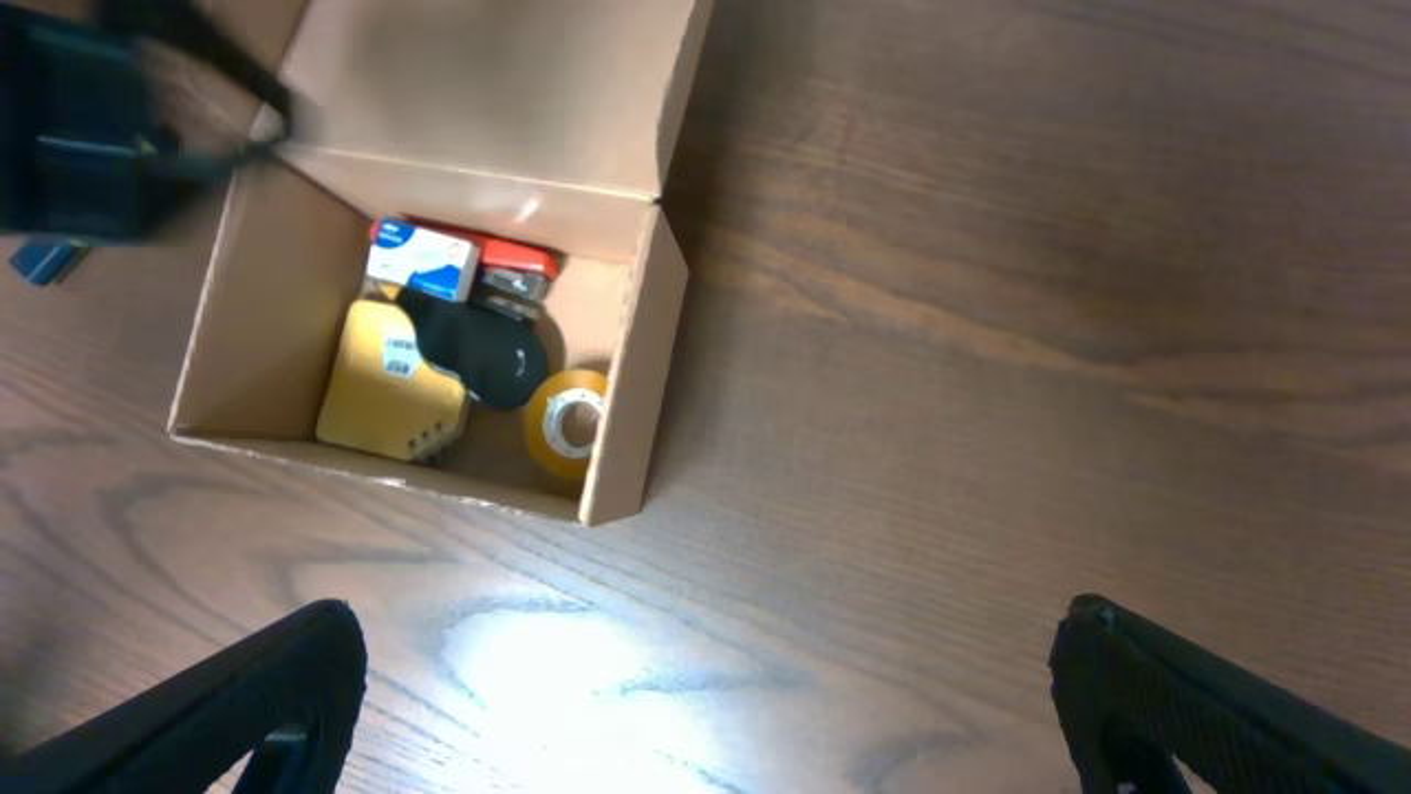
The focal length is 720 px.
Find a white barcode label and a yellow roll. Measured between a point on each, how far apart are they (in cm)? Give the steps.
White barcode label: pixel (400, 345), depth: about 38.4 cm
Yellow roll: pixel (576, 387), depth: about 36.7 cm
Difference across the image: about 10.1 cm
Depth difference = 38.4 - 36.7 = 1.7 cm
Straight-line distance = sqrt(difference across the image^2 + depth difference^2) = sqrt(10.1^2 + 1.7^2) = 10.2 cm
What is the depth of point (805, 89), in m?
0.392
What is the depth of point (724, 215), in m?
0.389
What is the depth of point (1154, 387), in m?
0.352
